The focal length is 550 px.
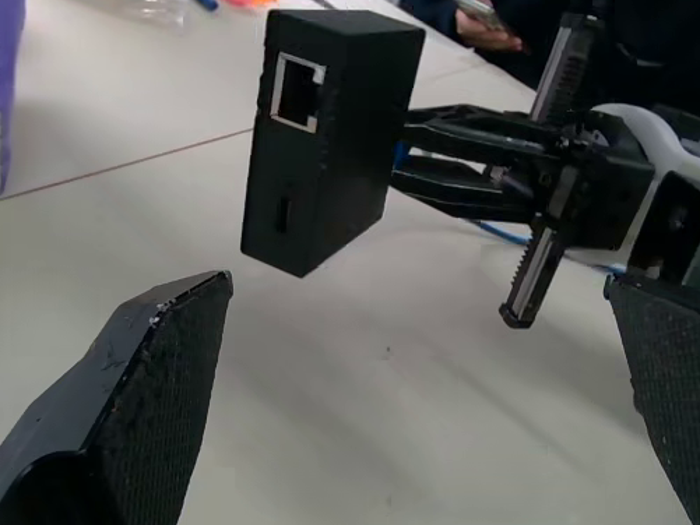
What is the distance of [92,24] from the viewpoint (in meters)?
0.371

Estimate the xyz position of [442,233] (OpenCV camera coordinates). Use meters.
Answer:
(0.058, -0.018, 0.344)

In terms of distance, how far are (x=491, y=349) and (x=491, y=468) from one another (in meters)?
0.070

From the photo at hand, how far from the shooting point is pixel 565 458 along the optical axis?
24.6 cm

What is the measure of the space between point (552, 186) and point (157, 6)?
35.8 centimetres

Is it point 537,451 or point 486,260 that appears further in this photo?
point 486,260

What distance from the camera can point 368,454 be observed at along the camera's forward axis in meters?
0.214

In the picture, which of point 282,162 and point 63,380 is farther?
point 282,162

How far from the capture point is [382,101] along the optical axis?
0.488ft

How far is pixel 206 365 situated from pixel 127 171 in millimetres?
223

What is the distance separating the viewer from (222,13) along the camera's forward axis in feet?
1.542

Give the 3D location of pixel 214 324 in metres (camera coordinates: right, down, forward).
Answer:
(-0.023, 0.010, 0.093)

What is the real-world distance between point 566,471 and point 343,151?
0.603ft

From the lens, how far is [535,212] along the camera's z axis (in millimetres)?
198

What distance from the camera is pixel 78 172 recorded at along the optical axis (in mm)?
267

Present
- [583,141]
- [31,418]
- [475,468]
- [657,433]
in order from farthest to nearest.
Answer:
1. [475,468]
2. [583,141]
3. [657,433]
4. [31,418]

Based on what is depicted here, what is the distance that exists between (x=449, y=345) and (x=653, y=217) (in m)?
0.120

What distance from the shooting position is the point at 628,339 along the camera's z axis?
9.3cm

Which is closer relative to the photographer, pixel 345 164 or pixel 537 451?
pixel 345 164

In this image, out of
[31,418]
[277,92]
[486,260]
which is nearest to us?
[31,418]

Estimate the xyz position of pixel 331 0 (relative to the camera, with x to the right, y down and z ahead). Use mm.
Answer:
(-22, -313, 647)

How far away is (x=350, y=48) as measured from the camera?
12.8 cm

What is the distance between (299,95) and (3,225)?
16.2cm
